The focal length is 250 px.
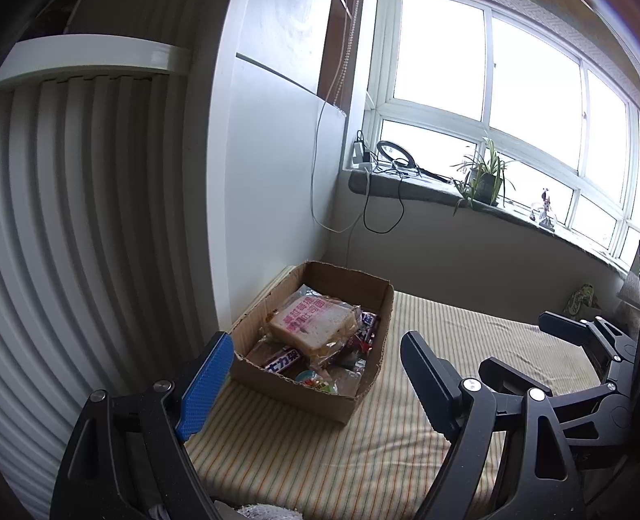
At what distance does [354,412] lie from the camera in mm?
234

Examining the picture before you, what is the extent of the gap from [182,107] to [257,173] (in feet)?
0.531

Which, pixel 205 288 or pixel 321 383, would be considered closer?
pixel 321 383

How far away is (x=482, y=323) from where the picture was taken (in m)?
0.440

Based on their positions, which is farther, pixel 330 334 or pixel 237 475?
pixel 330 334

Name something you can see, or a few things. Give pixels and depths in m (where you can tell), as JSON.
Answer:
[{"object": "bagged bread slice", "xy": [311, 323], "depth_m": 0.304}, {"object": "brown chocolate bar", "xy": [281, 358], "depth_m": 0.290}, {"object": "round colourful packet", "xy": [315, 381], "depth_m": 0.263}, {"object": "shallow cardboard box", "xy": [364, 386]}, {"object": "windowsill potted plant", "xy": [487, 179], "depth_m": 0.692}, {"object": "white panel", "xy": [277, 191], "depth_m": 0.440}]

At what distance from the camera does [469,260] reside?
30.93 inches

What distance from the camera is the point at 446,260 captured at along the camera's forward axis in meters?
0.815

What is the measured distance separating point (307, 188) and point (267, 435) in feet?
1.689

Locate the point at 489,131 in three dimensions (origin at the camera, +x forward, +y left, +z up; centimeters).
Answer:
(114.8, -105.2, 80.6)

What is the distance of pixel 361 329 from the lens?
0.356m

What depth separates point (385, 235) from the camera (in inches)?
33.73

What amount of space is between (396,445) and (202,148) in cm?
38.5

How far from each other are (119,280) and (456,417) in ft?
1.313

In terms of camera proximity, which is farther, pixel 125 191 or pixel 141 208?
pixel 141 208

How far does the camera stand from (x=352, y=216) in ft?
2.854

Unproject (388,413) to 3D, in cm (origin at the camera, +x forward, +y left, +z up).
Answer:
(25.5, -8.4, -18.6)

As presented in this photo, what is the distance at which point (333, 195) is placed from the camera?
833mm
